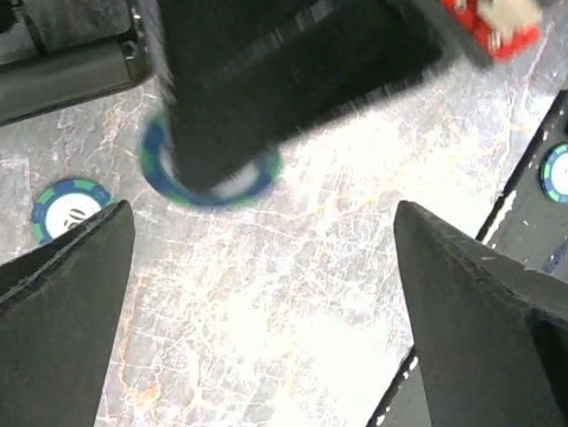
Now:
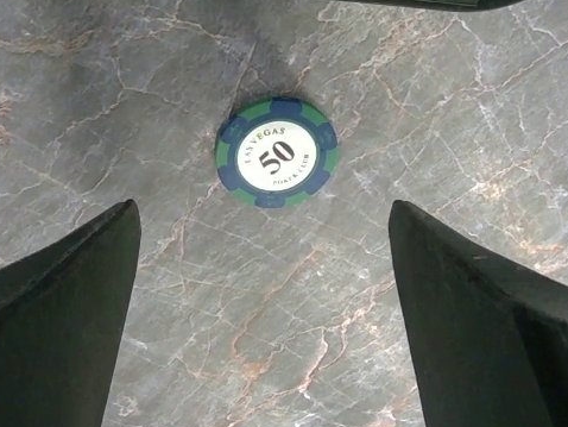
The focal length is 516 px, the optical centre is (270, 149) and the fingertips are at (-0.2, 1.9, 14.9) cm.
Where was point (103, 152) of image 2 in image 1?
out of view
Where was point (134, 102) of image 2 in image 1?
out of view
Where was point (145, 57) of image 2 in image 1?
out of view
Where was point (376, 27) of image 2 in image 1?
[97, 118]
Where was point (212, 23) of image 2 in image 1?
out of view
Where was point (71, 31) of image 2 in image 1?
out of view
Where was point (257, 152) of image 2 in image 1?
[60, 222]
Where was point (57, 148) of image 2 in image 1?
out of view
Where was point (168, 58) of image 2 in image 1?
out of view
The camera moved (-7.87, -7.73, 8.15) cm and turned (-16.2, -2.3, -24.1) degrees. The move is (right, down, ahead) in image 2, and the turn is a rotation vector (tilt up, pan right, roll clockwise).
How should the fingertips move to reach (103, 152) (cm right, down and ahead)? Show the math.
Same point in image 1: out of view, so can't triangulate
Estimated depth ≈ 16.1 cm
Right of the camera = (x − centre x) × depth ÷ focal length = (103 − 270) × 16.1 ÷ 516 = -5.2 cm
Down from the camera = (y − centre y) × depth ÷ focal length = (152 − 149) × 16.1 ÷ 516 = 0.1 cm
Offset = (right, down, depth) − fingertips = (-5.2, 0.1, 16.1) − (-0.2, 1.9, 14.9) = (-5.0, -1.8, 1.2) cm
Would closing now pinch that exact spot? no
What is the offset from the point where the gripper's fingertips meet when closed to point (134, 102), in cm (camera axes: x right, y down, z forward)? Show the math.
Same point in image 1: out of view, so can't triangulate
Estimated depth ≈ 15.5 cm
Right of the camera = (x − centre x) × depth ÷ focal length = (134 − 270) × 15.5 ÷ 516 = -4.1 cm
Down from the camera = (y − centre y) × depth ÷ focal length = (102 − 149) × 15.5 ÷ 516 = -1.4 cm
Offset = (right, down, depth) − fingertips = (-4.1, -1.4, 15.5) − (-0.2, 1.9, 14.9) = (-3.9, -3.3, 0.6) cm
Would closing now pinch that exact spot? no
